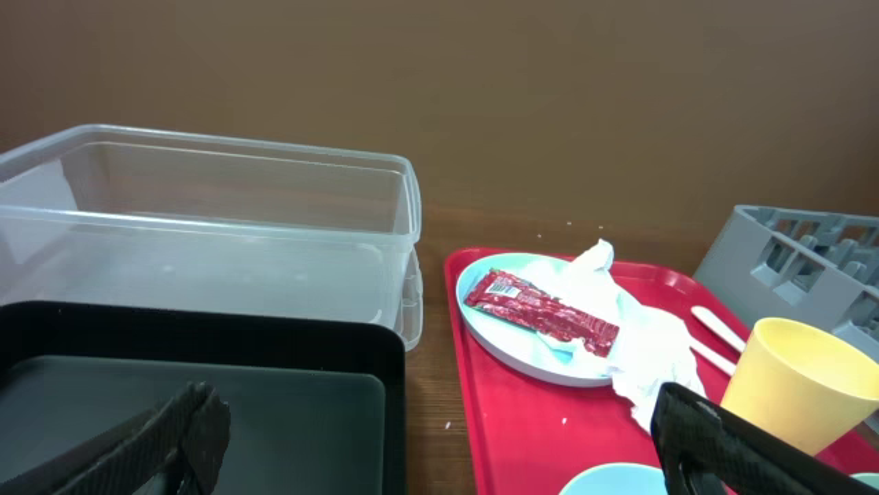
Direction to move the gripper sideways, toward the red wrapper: right.
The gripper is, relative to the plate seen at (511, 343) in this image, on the left.
